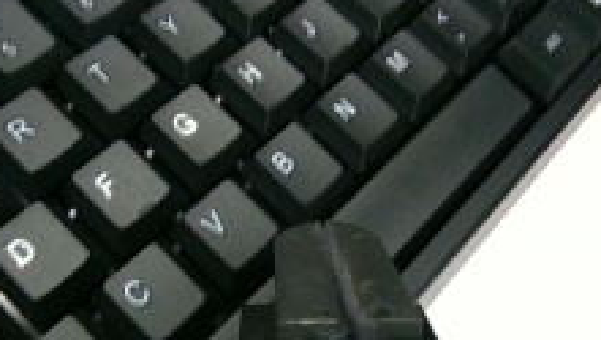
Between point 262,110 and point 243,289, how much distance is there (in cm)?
3.7

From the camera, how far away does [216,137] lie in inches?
4.55

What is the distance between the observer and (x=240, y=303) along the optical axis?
0.107m

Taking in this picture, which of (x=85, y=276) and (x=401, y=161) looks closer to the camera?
(x=85, y=276)

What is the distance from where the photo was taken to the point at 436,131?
131mm

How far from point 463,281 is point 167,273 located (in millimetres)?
70

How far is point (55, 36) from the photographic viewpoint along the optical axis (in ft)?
0.394

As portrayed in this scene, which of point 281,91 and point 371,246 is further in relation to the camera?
point 281,91

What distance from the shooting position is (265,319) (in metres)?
0.084

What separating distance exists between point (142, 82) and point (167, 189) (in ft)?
0.076

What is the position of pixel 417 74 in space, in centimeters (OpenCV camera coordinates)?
(2.6, -2.1, 13.5)

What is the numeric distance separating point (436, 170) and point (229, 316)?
0.176 ft

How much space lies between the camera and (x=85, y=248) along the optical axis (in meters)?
0.101

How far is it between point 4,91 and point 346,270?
0.076 m

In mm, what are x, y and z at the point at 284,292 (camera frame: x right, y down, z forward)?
(-2, 17, 80)

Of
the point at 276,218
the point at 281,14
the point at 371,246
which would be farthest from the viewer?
the point at 281,14

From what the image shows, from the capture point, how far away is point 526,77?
0.144m

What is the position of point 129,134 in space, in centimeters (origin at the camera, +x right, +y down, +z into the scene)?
(-3.4, -0.7, 11.7)

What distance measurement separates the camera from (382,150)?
12.7cm

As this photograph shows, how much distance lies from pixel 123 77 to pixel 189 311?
0.048 meters

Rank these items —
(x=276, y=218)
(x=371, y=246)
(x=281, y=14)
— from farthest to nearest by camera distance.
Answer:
(x=281, y=14), (x=276, y=218), (x=371, y=246)

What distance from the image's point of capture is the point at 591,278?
5.64 inches

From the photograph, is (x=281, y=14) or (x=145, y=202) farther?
(x=281, y=14)
